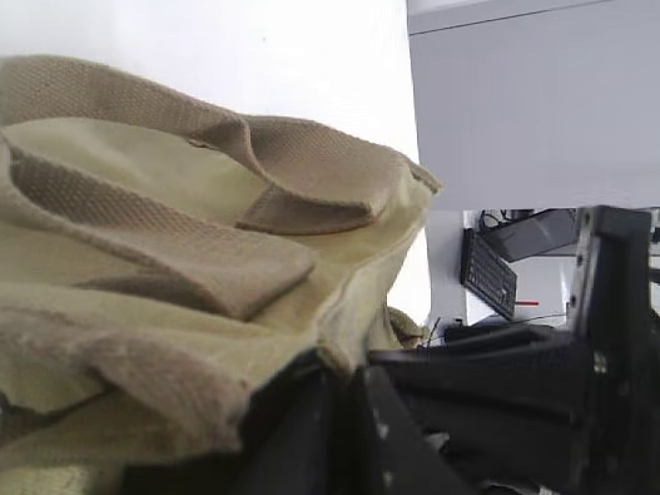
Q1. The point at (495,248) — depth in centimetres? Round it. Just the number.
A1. 179

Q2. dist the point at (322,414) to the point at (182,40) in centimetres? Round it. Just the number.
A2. 34

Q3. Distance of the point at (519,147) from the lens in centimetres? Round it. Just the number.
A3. 105

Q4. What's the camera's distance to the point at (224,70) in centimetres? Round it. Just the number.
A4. 42

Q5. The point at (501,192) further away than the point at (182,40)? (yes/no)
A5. yes

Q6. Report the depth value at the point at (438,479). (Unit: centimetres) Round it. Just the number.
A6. 8

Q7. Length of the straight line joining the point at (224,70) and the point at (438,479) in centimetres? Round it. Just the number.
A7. 38

